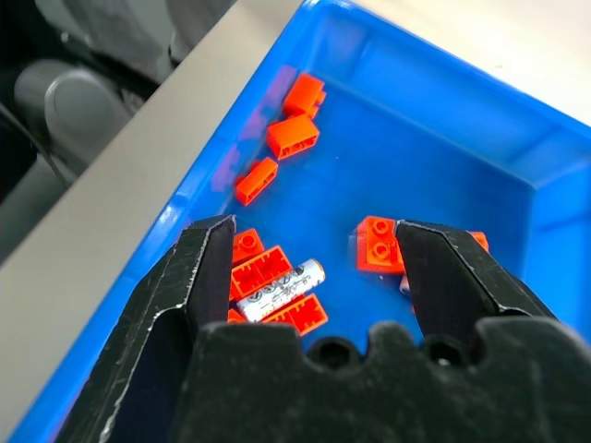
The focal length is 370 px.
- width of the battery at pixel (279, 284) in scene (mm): 13
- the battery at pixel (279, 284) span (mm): 47
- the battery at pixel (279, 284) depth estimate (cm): 18.9
